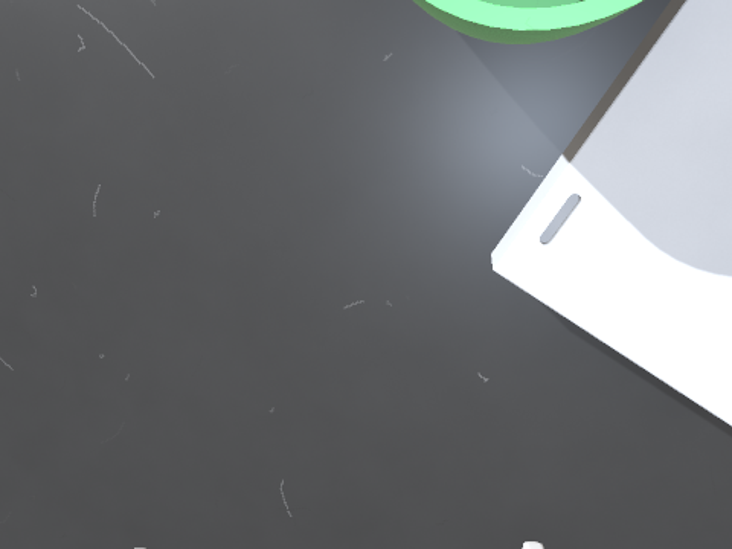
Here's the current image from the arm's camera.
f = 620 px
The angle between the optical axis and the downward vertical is 17 degrees.
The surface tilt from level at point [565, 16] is 0 degrees.
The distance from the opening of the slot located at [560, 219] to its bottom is 0.2 inches.
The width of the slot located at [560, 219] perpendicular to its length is 0.2 inches.
